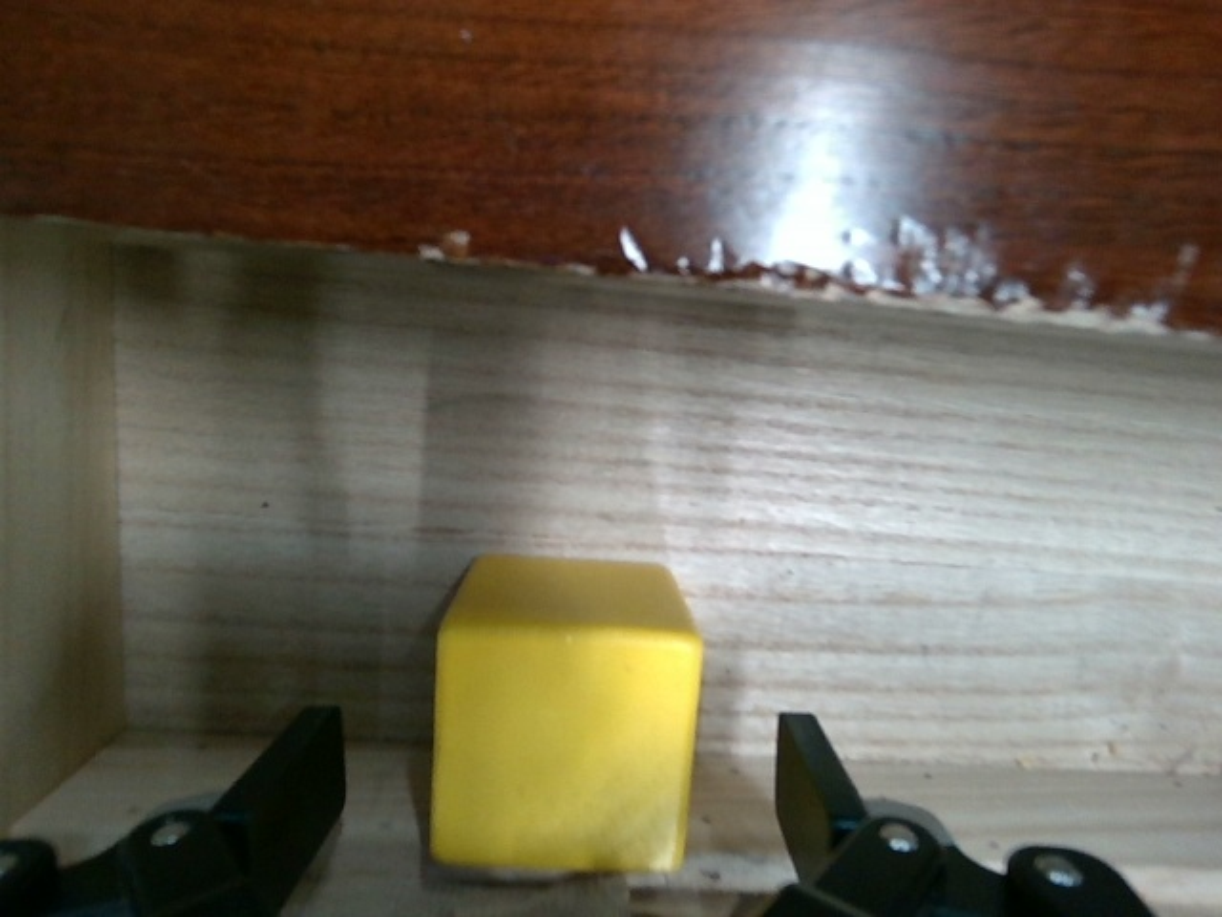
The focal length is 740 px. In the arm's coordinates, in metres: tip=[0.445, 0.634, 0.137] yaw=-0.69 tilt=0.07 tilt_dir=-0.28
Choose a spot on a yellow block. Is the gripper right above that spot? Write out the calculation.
Yellow block: at (566, 658)
Spot straight below the gripper: (567, 730)
Gap right in the picture ≈ 0.000 m
Gap up in the picture ≈ 0.026 m
Picture right, in the arm's axes = (cos(yaw), sin(yaw)) = (cos(-0.69), sin(-0.69)) = (0.771, -0.637)
Picture up, in the arm's axes = (-sin(yaw), cos(yaw)) = (0.637, 0.771)
Move = gap right * picture right + gap up * picture up = 0.000 * (0.771, -0.637) + 0.026 * (0.637, 0.771) = (0.017, 0.020) m
New position = tip + move = (0.445, 0.634) + (0.017, 0.020) = (0.462, 0.654) m
Length of the move = sqrt(0.017^2 + 0.020^2) = 0.026 m
Lined up (within 0.02 m)? 0.026 >= 0.02, so no
